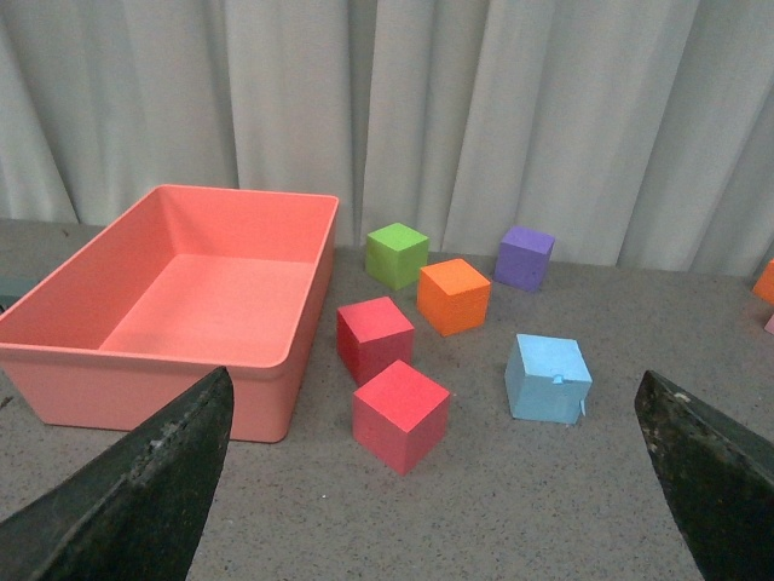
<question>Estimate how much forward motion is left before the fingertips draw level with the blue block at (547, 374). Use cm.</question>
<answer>25.9</answer>
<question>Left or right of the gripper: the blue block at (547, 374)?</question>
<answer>right</answer>
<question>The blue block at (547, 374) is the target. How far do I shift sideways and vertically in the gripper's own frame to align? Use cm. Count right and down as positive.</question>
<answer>[13.4, 20.8]</answer>
